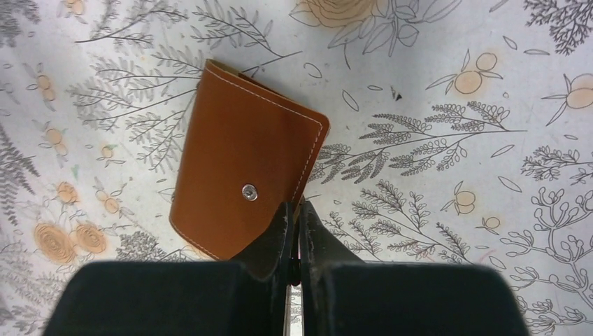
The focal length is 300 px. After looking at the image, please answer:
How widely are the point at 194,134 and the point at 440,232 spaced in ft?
0.48

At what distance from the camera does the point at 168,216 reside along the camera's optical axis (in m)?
0.21

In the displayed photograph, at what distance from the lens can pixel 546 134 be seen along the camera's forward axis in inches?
5.57

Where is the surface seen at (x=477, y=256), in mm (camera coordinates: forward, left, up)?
(170, -101, -48)

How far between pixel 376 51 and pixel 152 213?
18.0 centimetres

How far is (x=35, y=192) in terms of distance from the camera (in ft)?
0.77

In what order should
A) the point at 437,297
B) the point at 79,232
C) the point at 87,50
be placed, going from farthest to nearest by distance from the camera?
the point at 79,232
the point at 87,50
the point at 437,297

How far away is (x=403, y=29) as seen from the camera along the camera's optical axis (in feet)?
0.46

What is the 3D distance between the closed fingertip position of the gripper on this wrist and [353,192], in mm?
41

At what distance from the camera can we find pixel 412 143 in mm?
157

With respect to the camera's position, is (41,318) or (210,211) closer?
(210,211)

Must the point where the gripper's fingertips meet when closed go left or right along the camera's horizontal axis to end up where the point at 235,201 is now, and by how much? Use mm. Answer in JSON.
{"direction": "left", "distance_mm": 32}

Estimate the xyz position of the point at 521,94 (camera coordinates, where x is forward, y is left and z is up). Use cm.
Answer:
(13.8, -10.3, 3.6)

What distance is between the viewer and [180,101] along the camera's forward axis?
178mm

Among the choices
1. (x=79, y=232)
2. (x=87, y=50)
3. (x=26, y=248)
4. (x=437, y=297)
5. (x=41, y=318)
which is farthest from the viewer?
(x=41, y=318)

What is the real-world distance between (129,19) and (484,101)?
7.58 inches

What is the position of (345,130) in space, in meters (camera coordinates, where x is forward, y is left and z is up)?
(0.163, -0.025, 0.022)

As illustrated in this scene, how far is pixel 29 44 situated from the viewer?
0.619 ft

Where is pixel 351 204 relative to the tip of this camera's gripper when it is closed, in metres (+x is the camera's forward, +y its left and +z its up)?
(0.027, -0.031, -0.001)

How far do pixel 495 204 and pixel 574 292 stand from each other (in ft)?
0.23

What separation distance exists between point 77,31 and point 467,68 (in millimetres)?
217

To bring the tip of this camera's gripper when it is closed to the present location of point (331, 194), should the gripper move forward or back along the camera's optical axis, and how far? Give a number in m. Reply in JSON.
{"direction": "forward", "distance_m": 0.028}

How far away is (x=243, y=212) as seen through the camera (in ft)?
0.51

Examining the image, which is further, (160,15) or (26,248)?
(26,248)

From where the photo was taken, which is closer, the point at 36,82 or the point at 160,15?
the point at 160,15

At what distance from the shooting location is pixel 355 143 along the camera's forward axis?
16.4 centimetres
